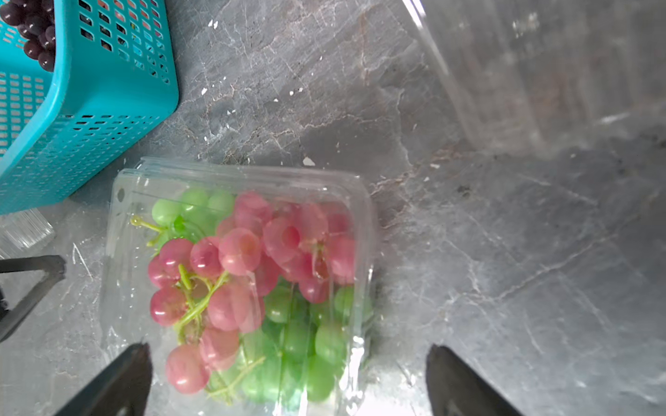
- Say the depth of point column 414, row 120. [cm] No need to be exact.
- About 17 cm from the camera.
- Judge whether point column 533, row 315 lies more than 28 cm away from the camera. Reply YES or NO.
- NO
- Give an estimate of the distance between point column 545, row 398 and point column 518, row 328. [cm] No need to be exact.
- Estimated: 3 cm.
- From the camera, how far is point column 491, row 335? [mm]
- The depth is 159 mm.
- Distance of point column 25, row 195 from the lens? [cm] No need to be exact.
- Looks like 30 cm.
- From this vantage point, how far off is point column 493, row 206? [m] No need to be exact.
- Approximately 0.16 m.
